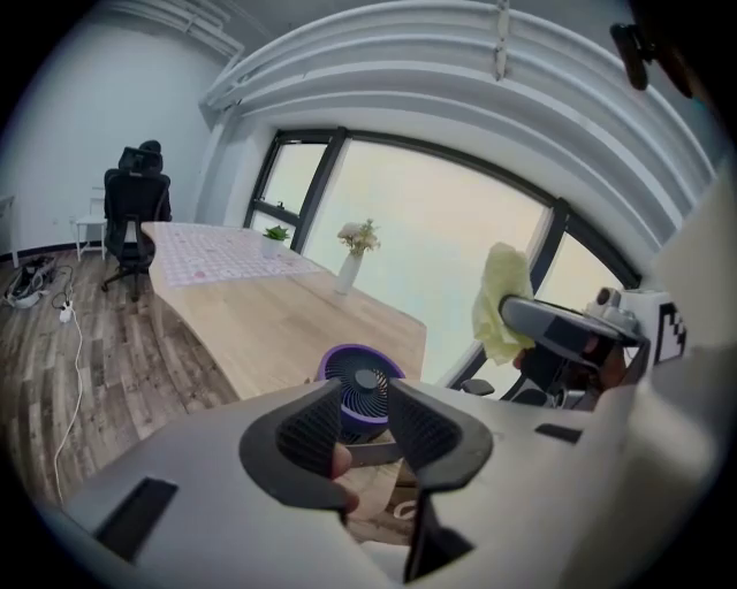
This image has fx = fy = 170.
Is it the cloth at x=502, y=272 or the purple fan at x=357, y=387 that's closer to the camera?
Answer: The cloth.
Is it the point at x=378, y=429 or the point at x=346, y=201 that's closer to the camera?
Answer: The point at x=378, y=429.
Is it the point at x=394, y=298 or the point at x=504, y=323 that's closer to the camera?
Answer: The point at x=504, y=323.
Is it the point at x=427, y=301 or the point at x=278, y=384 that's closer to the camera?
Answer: The point at x=278, y=384.
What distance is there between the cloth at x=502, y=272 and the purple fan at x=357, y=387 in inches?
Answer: 9.1 inches.
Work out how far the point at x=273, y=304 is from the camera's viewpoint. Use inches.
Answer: 18.4 inches.
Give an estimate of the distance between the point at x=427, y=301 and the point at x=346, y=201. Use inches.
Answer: 39.6 inches.
